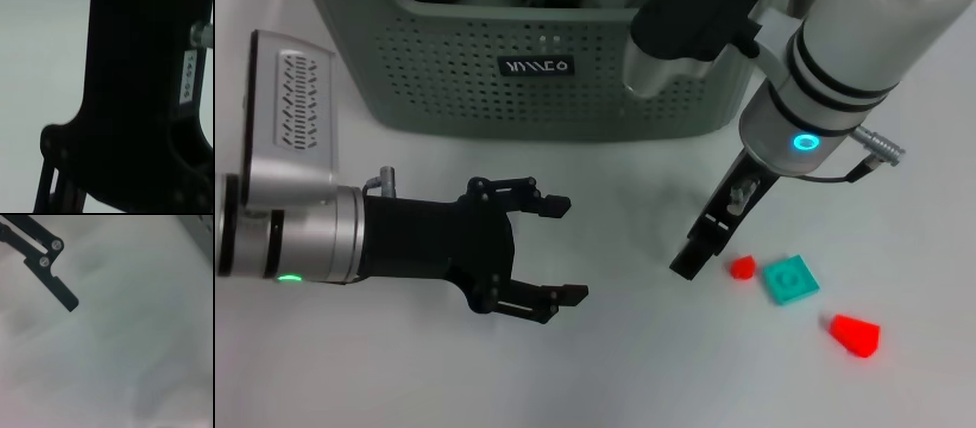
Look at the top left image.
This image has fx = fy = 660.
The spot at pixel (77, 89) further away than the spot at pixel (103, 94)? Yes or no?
Yes.

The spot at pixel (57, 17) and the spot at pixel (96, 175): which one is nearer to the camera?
The spot at pixel (96, 175) is closer.

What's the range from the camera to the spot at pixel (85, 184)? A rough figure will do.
I'd estimate 255 mm.

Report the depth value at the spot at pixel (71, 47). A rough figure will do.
609 mm from the camera.

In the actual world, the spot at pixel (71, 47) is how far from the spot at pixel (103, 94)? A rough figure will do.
Estimated: 373 mm.

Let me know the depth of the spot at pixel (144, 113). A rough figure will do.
235 mm.

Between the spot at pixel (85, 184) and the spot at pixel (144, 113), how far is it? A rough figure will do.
About 40 mm, straight-line.

